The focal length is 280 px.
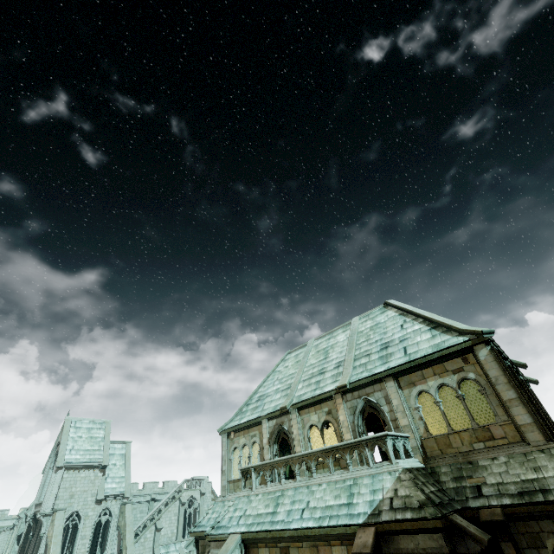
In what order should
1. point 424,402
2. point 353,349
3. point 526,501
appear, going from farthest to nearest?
point 424,402 → point 353,349 → point 526,501

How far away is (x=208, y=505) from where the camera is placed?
143 ft

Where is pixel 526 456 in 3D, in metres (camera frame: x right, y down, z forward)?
(8.75, 6.29, 9.70)

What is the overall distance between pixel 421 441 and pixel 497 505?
3.32 meters

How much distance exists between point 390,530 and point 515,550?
3.64 m

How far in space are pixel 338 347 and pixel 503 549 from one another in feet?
39.6

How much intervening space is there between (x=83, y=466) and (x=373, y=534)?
3780 cm

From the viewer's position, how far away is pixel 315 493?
38.9 ft

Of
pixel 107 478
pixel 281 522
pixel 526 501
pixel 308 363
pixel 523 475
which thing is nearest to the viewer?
pixel 526 501

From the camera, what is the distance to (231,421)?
21516 millimetres

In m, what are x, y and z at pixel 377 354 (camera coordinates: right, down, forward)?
(5.88, 4.52, 16.16)

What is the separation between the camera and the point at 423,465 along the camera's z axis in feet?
38.5

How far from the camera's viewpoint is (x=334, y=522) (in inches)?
400

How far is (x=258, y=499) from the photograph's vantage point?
13.8 m

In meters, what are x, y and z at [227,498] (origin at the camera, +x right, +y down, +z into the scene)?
(-3.26, 14.48, 18.14)

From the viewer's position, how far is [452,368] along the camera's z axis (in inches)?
495

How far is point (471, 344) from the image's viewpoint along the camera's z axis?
12180mm

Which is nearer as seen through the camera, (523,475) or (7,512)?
(523,475)

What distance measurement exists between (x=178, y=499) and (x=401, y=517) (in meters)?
42.0

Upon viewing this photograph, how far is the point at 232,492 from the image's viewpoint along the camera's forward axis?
724 inches

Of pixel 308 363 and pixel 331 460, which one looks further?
pixel 308 363

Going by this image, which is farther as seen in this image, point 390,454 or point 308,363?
point 308,363

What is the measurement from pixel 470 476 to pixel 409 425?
2.74m
